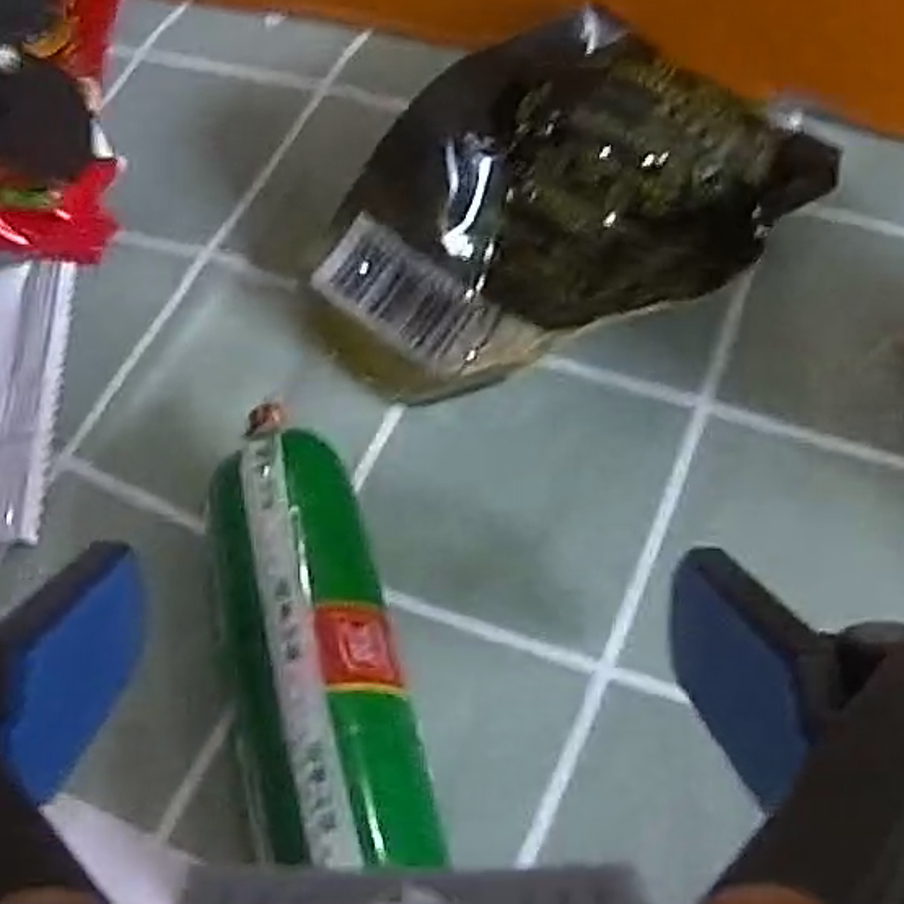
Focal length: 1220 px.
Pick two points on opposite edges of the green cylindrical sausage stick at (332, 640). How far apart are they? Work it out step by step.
Real span ~ 2.2 cm
Endpoints: (230, 665), (391, 627)
Span in the image = sqrt((391 - 230)**2 + (665 - 627)**2) = 165 px
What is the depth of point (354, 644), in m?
0.151
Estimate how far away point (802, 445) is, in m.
0.188
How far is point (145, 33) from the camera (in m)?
0.274
